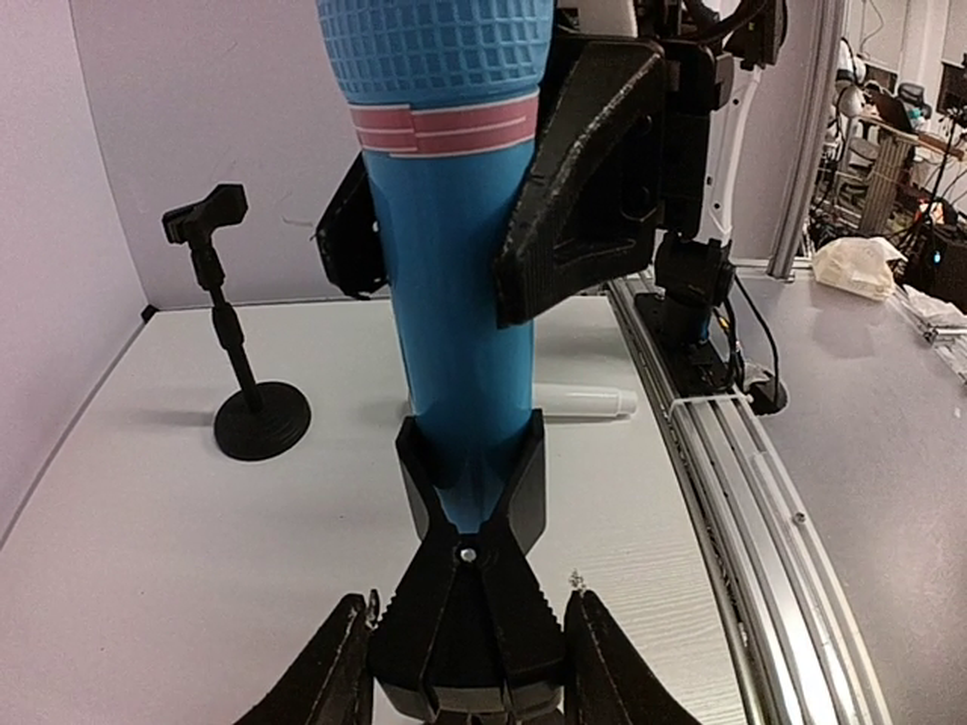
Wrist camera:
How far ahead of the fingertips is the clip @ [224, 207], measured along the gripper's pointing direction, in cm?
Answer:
35.1 cm ahead.
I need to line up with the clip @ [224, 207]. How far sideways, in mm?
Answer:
211 mm to the left, more or less.
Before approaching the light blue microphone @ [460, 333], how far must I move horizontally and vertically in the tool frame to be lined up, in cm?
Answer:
It's 0.2 cm to the left and 4.7 cm up.
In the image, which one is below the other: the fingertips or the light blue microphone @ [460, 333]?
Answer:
In the image, the fingertips are below the light blue microphone @ [460, 333].
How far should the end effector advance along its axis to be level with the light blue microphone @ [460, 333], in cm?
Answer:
Something like 3.4 cm.
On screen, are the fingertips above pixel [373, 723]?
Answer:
Yes.
